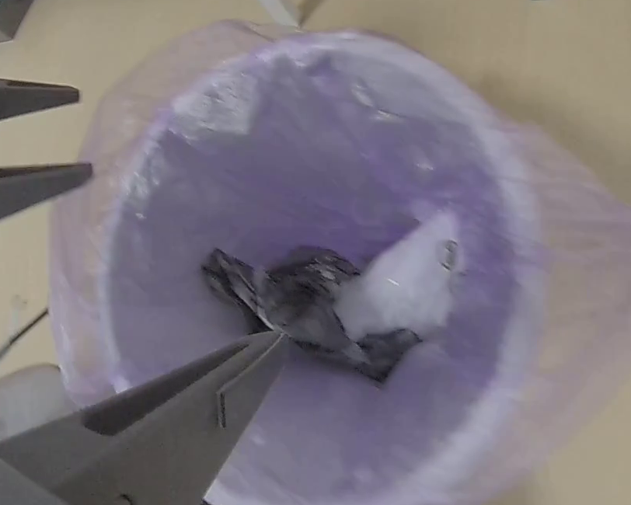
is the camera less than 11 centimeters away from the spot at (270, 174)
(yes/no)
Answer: no
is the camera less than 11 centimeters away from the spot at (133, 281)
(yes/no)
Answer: no
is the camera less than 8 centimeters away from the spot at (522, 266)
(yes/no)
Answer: no
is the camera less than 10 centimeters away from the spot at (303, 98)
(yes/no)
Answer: no
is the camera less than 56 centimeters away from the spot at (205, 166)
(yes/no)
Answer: yes
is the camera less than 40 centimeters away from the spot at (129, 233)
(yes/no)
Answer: yes
